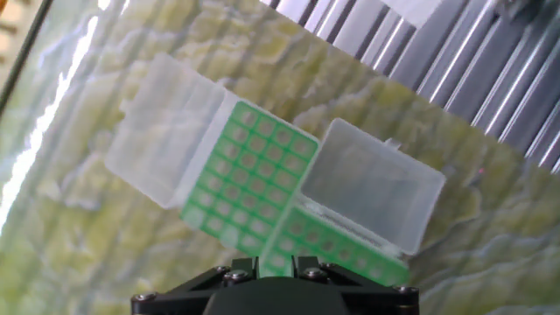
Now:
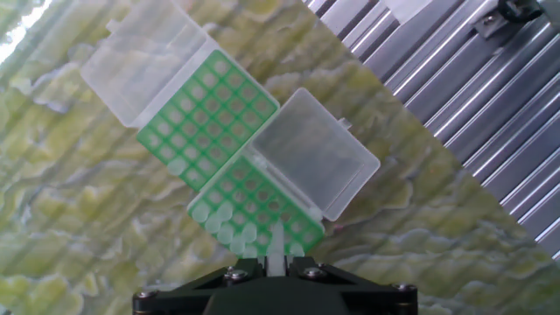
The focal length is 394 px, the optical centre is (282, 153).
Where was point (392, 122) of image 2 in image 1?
[437, 129]
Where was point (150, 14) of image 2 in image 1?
[162, 86]
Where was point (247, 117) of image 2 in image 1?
[288, 163]
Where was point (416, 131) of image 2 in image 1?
[465, 133]
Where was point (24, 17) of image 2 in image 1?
[38, 119]
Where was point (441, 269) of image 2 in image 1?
[536, 275]
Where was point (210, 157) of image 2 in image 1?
[261, 216]
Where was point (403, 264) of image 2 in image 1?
[495, 278]
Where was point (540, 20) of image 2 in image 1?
out of view
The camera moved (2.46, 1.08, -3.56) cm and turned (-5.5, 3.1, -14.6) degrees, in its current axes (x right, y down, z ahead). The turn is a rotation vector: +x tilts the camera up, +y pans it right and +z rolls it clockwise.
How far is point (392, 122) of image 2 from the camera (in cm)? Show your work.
In image 1: (437, 129)
Lens distortion: small
Corrected for the turn = (437, 129) rotated by (5.5, -3.1, 14.6) degrees = (420, 129)
Disparity in x = 420 - 392 = 28 px
Pixels from centre = 420 - 282 = 138 px
Depth = (focal length * move right - pixels from centre * move ahead) / disparity = (394 * 2.46 - 138 * (-3.56)) / 28 = (969.24 - (-491.28)) / 28 = 1460.52 / 28 = 52.2 cm
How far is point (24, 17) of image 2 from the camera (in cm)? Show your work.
In image 1: (38, 119)
Lens distortion: small
Corrected for the turn = (38, 119) rotated by (5.5, -3.1, 14.6) degrees = (25, 12)
Disparity in y = 12 - 17 = -5 px, too small to triangulate
Depth by eye ≈ 50.0 cm
